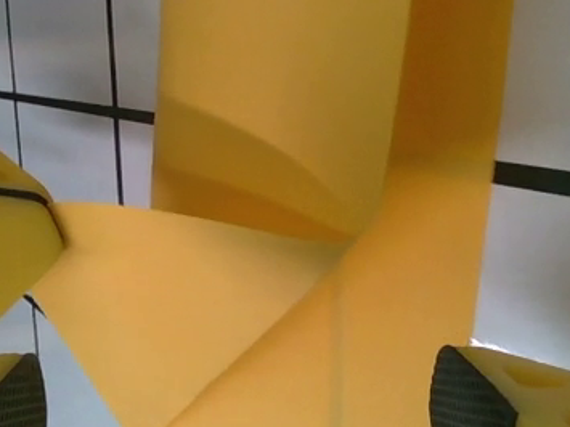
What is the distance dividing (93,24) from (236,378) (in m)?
0.124

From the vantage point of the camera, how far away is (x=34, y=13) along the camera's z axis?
0.797 feet

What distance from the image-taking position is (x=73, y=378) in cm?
27.8

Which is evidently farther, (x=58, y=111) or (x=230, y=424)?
(x=58, y=111)

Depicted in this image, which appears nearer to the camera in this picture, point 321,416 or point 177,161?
point 321,416

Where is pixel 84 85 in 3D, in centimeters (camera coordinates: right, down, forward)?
(-7.2, -4.6, 22.0)

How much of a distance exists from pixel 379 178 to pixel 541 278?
0.112 feet

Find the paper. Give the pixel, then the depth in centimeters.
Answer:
(289, 0), 13.3 centimeters

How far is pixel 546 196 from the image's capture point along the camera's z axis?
0.338ft

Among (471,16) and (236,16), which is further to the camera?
(236,16)

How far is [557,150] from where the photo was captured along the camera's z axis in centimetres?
10.0

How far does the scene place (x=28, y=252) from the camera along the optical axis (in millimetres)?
139

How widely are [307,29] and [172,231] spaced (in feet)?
0.167

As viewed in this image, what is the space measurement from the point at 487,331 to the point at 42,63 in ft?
0.666

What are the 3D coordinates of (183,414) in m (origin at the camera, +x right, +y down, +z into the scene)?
(-0.032, 0.063, 0.202)

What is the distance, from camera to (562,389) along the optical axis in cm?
8.0

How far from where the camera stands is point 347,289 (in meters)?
0.140

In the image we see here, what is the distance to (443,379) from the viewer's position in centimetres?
9.3
